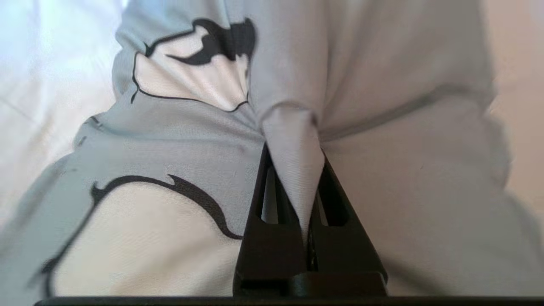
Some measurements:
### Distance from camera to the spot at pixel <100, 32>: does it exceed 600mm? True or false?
false

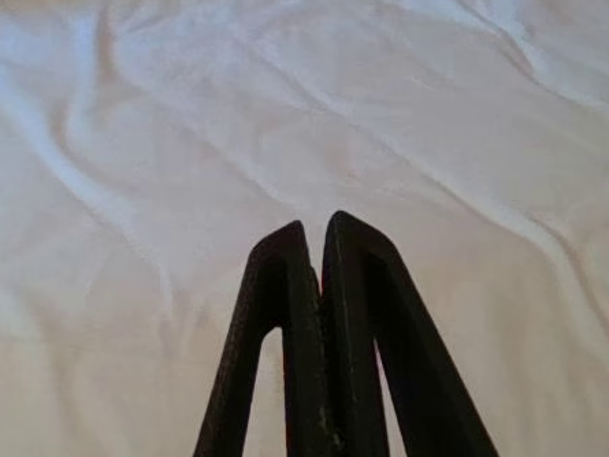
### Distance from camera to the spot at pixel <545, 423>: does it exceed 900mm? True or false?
false

